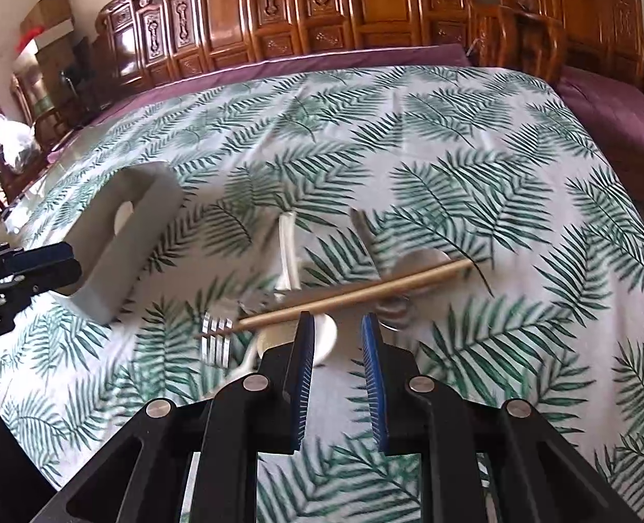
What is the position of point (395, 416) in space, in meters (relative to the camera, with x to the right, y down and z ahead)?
(0.018, 0.039, 0.072)

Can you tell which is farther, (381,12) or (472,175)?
(381,12)

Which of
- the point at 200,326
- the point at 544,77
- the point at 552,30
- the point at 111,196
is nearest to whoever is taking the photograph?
the point at 200,326

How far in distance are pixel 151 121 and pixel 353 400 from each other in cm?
74.2

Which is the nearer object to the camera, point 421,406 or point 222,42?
point 421,406

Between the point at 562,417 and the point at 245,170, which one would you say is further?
the point at 245,170

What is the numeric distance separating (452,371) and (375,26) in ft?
4.051

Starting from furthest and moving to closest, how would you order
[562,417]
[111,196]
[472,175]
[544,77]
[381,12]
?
[381,12] > [544,77] > [111,196] > [472,175] > [562,417]

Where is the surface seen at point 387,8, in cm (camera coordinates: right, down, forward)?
(23.5, -94.7, 89.4)

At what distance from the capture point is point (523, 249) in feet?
0.788

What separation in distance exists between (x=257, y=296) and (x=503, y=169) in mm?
293

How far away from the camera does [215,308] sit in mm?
244

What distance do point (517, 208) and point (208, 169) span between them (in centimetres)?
38.7

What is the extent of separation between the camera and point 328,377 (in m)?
0.211

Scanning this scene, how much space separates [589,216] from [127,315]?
487 mm

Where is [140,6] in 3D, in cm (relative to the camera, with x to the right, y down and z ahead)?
(-99.3, -131.8, 105.8)

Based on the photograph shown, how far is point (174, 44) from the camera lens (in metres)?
1.182

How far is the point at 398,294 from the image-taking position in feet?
0.759

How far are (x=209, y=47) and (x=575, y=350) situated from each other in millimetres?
1616

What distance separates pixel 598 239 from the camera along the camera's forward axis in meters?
0.224

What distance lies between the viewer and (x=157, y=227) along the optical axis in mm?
334

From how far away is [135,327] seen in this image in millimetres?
266

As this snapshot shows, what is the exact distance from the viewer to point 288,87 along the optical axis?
560mm
